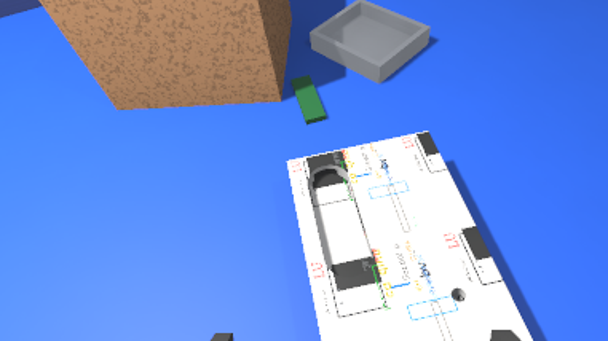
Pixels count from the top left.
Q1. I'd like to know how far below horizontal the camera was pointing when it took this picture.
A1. 51°

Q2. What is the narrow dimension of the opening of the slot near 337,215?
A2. 3cm

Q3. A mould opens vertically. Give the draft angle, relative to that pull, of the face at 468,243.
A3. 90°

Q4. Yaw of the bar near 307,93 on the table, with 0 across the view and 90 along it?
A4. 76°

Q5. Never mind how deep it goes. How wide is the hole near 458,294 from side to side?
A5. 1cm

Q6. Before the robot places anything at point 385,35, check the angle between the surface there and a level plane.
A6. 1°

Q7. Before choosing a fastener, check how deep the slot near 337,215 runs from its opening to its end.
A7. 1cm

